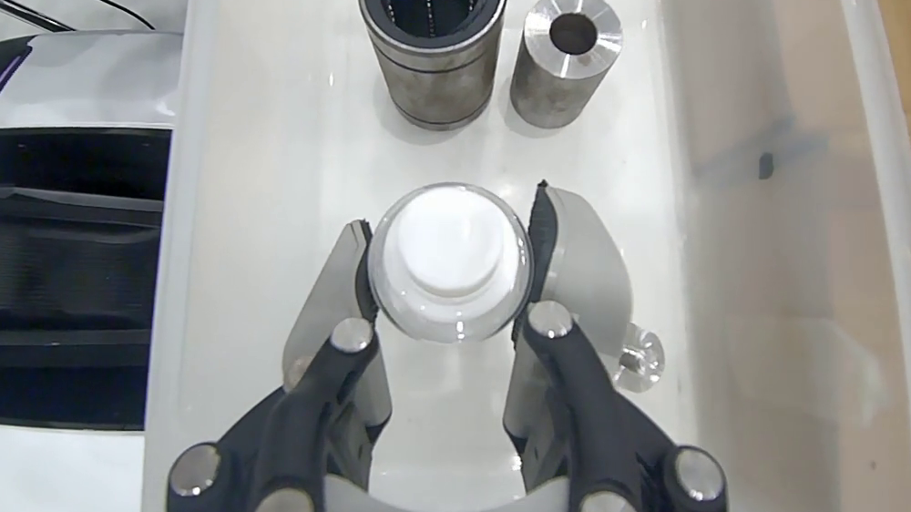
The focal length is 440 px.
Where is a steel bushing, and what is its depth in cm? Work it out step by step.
Location: (571, 64)
Endpoints: (519, 50), (609, 69)
Apparent size = sqrt((609 - 519)^2 + (69 - 50)^2) = 92 px
Actual size ≈ 3.5 cm
Distance from the camera = focal length * actual size / apparent size = 440 * 3.5 / 92 = 16.7 cm
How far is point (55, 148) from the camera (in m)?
0.48
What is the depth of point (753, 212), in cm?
15.9
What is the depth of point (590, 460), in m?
0.07
